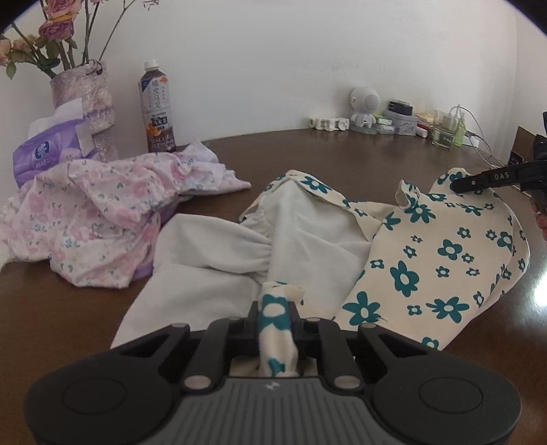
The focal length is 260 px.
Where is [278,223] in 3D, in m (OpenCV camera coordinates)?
(0.005, -0.020, 0.208)

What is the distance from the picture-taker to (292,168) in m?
0.408

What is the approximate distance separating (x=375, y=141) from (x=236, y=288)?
55.3 centimetres

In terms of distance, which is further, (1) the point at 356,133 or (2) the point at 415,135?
(2) the point at 415,135

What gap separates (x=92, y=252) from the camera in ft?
0.697

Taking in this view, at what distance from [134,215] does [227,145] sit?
338 mm

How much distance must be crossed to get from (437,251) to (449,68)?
970 mm

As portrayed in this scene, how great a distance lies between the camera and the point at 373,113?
604 mm

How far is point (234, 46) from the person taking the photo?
44.2cm

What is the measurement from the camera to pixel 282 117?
59.9 centimetres

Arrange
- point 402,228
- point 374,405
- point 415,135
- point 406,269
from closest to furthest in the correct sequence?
1. point 374,405
2. point 406,269
3. point 402,228
4. point 415,135

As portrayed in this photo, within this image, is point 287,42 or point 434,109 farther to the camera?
point 434,109

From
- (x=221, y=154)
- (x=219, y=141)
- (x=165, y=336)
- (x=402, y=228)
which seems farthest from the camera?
(x=219, y=141)

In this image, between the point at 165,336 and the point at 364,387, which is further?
the point at 165,336

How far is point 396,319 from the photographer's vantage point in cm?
16.5

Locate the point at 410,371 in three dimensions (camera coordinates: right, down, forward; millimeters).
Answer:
(39, 35, 59)

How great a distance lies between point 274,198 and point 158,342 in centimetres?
17.5

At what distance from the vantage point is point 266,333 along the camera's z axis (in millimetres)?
103

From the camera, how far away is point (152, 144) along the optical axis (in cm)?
46.5

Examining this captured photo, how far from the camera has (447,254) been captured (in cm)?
20.2

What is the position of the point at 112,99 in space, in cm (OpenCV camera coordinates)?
(-35.3, -32.7, 40.7)

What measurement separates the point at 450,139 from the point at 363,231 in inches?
25.78

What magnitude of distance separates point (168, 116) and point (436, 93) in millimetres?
920
